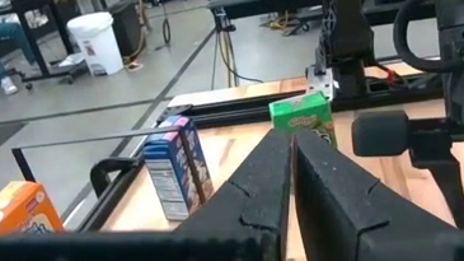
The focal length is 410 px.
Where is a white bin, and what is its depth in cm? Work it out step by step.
Location: (92, 26)
Endpoints: (88, 14), (102, 74)
Apparent span = √((102 - 88)² + (74 - 14)²) = 62 px
Physical span ≈ 61.7 cm
Distance from the camera = focal length · physical span / apparent span = 410 · 61.7 / 62 = 408.0 cm
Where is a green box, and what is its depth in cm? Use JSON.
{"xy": [301, 112], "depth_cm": 51.2}
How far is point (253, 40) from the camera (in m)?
4.04
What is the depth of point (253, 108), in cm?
78.6
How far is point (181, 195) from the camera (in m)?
0.53
